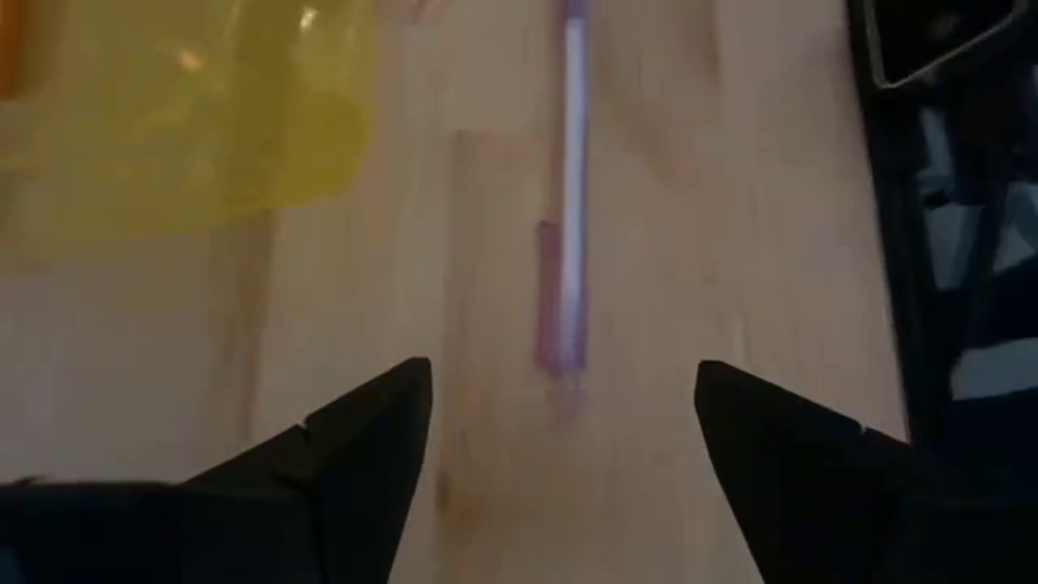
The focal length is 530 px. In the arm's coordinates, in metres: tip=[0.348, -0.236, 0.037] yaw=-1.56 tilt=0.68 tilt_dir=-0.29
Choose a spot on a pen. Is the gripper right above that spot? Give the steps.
Pen: at (566, 193)
Going straight down, the gripper lands at: (527, 405)
Error right in the image ≈ 0.011 m
Error up in the image ≈ 0.063 m
Image right, in the arm's axes = (cos(yaw), sin(yaw)) = (cos(-1.56), sin(-1.56)) = (0.011, -1.000)
Image up, in the arm's axes = (-sin(yaw), cos(yaw)) = (1.000, 0.011)
Move = error right × image right + error up × image up = 0.011 × (0.011, -1.000) + 0.063 × (1.000, 0.011) = (0.063, -0.010) m
Target = tip + move = (0.348, -0.236) + (0.063, -0.010) = (0.411, -0.246) m
Length of the move = √(0.063² + (-0.010)²) = 0.064 m
Lined up (within 0.02 m)? 0.064 ≥ 0.02, so no
